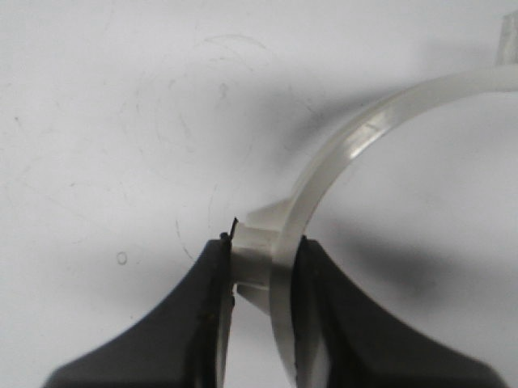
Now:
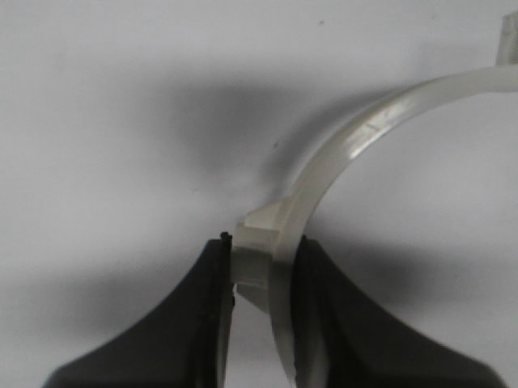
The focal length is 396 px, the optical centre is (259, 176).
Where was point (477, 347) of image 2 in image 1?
out of view
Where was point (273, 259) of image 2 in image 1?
moved
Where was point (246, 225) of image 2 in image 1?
moved
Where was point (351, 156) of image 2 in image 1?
moved
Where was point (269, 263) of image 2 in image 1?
moved
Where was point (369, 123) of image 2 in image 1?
moved
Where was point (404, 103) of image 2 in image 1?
moved
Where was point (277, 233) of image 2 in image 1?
moved
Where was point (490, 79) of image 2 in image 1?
moved
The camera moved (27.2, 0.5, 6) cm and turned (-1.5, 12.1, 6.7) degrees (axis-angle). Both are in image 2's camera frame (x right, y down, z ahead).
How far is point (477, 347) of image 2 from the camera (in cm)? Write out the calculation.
Match in image 1: out of view, so can't triangulate
Estimated depth ≈ 16.7 cm
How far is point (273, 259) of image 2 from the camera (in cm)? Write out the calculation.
Match in image 1: it moved, so can't triangulate
Estimated depth ≈ 11.7 cm
